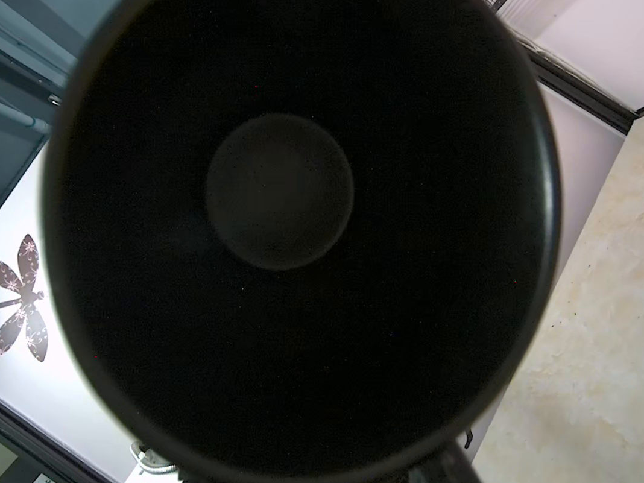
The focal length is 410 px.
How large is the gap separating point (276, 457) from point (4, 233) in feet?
3.005

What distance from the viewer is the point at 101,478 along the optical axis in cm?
75.9

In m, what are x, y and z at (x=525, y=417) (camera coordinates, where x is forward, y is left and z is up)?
(0.615, -0.301, -0.239)

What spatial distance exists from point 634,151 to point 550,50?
0.238 meters

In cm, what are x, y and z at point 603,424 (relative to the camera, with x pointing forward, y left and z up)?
(47.2, -32.3, -19.3)

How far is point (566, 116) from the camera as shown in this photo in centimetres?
76.7

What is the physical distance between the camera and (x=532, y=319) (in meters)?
0.064

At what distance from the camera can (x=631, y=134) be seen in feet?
2.230

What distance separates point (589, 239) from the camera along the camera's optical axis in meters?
0.663

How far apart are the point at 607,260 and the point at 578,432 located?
23.8cm

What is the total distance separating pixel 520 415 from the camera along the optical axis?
62.8cm

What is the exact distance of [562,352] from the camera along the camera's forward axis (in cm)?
59.7

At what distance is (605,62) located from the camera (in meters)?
0.676

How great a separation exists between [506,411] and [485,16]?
723 millimetres

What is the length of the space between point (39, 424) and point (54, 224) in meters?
0.888

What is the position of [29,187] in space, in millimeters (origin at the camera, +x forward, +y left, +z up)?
(777, 538, 98)

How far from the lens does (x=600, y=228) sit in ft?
2.116

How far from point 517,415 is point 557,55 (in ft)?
2.017
